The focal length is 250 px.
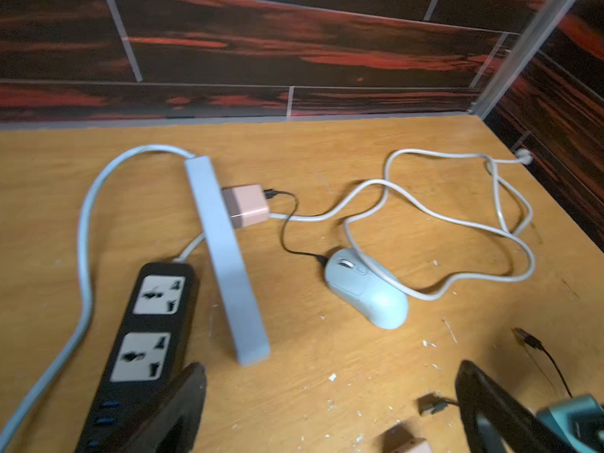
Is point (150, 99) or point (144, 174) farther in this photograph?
point (150, 99)

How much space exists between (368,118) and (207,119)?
307 millimetres

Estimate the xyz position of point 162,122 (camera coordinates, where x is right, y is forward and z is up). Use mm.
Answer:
(-208, 406, 146)

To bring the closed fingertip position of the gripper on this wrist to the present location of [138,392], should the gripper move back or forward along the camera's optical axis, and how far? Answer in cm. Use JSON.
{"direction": "forward", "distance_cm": 11.3}

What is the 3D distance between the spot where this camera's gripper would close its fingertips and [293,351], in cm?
18.4

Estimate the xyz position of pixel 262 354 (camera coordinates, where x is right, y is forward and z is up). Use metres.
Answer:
(-0.033, 0.224, -0.104)

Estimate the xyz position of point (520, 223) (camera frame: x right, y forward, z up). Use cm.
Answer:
(38.2, 41.0, 0.5)

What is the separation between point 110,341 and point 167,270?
0.074 m

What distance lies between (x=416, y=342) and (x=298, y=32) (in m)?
0.420

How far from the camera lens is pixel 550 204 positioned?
1.476ft

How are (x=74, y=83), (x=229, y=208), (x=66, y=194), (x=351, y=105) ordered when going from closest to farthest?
(x=229, y=208) → (x=66, y=194) → (x=74, y=83) → (x=351, y=105)

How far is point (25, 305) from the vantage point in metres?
0.258

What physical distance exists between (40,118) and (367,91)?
496 mm

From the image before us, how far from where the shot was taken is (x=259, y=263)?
1.015 ft

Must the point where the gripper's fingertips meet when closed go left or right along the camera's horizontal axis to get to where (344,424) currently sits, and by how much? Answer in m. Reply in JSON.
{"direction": "right", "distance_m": 0.032}

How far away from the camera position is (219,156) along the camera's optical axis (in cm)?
38.9

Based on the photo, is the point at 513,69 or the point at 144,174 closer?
the point at 144,174

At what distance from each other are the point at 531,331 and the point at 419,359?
177 millimetres

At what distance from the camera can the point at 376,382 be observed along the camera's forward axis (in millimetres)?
257

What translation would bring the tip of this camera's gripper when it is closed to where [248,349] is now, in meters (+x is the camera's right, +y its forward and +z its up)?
(-0.053, 0.125, -0.046)

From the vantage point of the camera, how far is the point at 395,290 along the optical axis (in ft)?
0.896

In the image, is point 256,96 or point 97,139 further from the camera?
point 256,96

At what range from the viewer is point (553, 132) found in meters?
0.480

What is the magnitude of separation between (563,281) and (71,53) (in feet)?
2.403

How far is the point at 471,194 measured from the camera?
42.9cm

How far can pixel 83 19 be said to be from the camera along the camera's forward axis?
0.307 metres

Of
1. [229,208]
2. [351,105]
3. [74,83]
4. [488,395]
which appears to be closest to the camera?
[488,395]
